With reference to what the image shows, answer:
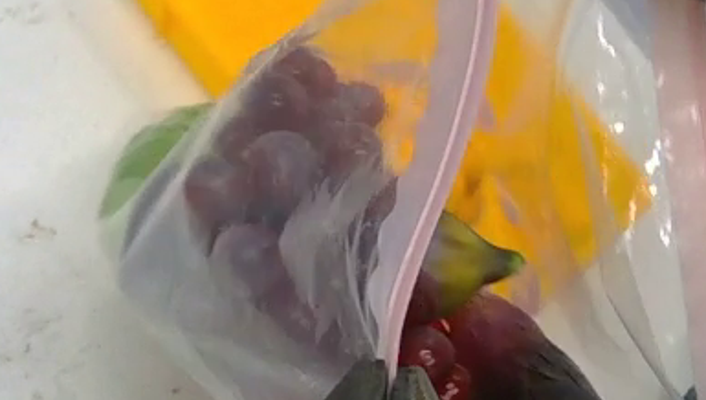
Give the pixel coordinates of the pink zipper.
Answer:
[455,59]

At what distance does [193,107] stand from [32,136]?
4.18 inches

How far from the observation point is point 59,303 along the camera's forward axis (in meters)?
0.480

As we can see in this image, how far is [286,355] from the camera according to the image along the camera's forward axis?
0.550ft

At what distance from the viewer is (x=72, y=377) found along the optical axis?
0.462 m

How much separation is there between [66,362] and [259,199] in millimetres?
330

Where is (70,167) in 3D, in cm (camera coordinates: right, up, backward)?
(-17.7, 1.9, -52.3)

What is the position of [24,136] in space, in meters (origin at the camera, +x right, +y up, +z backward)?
(-0.204, 0.038, -0.522)

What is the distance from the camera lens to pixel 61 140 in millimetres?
529

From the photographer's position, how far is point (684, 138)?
18.4 cm

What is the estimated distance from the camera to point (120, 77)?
1.858 ft

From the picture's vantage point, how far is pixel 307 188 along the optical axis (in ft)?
0.566

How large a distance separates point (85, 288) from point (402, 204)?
1.271 feet

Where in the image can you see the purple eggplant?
(545, 399)

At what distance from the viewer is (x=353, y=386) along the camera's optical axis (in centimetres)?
12.4
